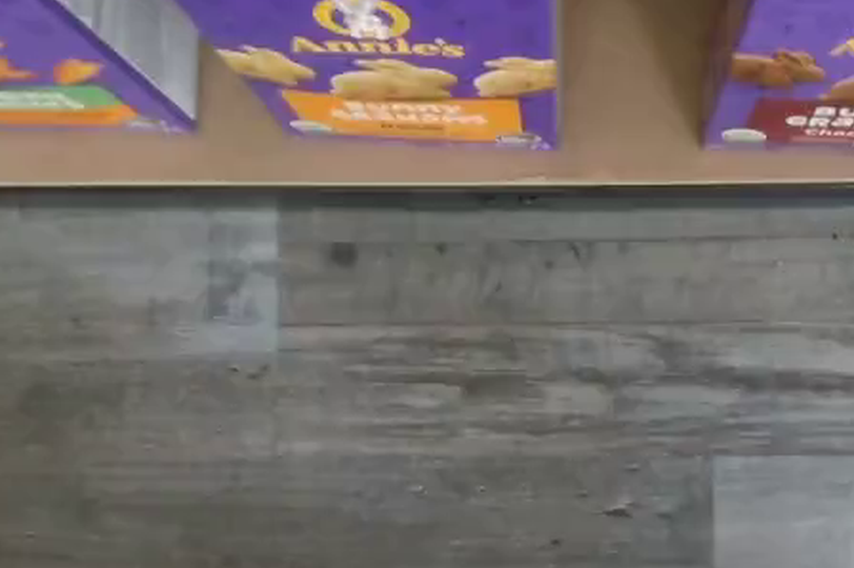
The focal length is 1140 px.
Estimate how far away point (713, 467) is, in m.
0.64
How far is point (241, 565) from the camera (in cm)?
65.3
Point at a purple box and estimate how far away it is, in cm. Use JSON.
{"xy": [439, 54], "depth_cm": 44.9}
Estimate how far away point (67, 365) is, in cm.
66.2
